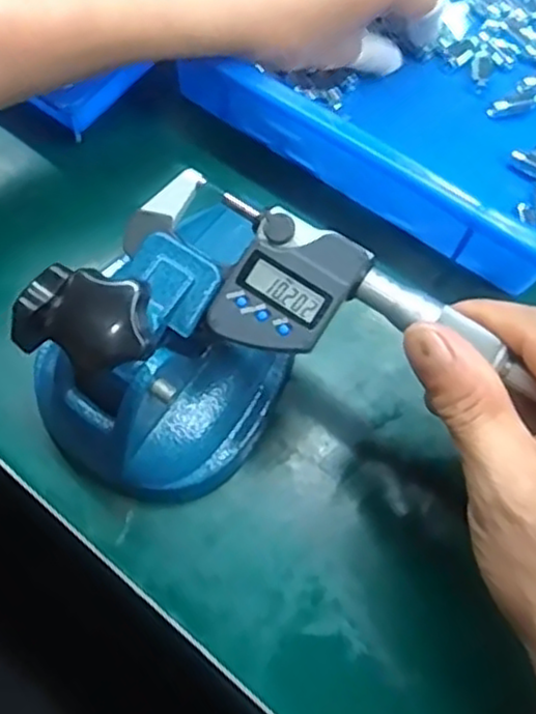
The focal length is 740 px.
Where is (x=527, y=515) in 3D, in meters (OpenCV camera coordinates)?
(0.080, 0.047, 0.254)

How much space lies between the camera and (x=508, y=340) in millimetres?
272

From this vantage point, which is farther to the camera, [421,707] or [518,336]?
[421,707]

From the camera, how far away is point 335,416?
0.361 meters

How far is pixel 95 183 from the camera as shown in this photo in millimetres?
403

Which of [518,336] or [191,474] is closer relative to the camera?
[518,336]

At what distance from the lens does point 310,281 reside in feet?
0.912

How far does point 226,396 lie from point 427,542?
0.108 metres

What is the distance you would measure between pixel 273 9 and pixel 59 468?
0.231 meters

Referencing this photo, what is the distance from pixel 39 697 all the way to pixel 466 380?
374 millimetres

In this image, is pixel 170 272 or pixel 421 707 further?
pixel 421 707

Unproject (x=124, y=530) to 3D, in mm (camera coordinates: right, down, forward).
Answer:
(-63, 72, 336)

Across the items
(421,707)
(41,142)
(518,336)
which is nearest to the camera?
(518,336)

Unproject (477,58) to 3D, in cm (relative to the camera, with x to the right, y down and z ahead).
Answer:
(12.4, -17.8, 42.6)

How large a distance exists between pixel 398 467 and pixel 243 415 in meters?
0.076

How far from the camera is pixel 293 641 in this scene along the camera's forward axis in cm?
32.8

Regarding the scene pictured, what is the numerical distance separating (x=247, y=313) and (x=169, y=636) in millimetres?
315

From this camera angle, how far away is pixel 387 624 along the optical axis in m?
0.335

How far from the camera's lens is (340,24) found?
13.42 inches

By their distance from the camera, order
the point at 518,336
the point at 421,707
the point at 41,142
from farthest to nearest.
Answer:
the point at 41,142 → the point at 421,707 → the point at 518,336

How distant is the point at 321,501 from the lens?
349 mm

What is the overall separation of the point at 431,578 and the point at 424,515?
0.083ft

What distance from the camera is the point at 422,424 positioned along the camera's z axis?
0.364 m
